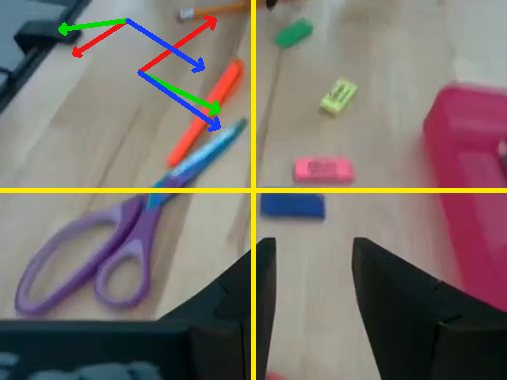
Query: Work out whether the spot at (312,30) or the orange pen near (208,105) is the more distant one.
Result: The spot at (312,30) is the farther one.
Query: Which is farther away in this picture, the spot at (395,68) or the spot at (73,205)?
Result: The farther one is the spot at (395,68).
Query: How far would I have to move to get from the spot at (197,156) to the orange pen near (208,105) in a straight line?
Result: My estimate is 6 cm.
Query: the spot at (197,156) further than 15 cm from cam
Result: Yes.
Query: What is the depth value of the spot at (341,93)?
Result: 33 cm from the camera.
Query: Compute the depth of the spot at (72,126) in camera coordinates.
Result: Approximately 31 cm.
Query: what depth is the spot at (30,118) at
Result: Roughly 31 cm from the viewpoint.
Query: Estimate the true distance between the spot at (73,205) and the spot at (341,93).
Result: I'd say 25 cm.
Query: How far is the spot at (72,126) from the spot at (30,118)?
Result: That's roughly 4 cm.
